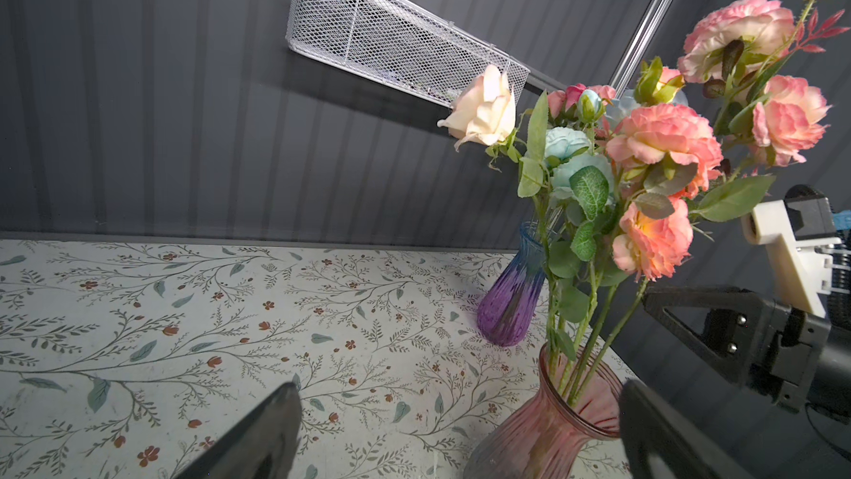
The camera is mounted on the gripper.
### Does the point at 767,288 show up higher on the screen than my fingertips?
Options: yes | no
yes

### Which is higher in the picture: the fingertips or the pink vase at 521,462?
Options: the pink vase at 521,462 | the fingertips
the fingertips

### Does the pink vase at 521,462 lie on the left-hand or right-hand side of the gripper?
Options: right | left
right

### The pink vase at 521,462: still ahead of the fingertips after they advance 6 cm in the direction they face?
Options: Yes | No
Yes

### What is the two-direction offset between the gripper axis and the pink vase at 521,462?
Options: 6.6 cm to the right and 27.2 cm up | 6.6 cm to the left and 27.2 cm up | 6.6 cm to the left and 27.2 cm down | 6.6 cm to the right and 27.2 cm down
6.6 cm to the right and 27.2 cm down

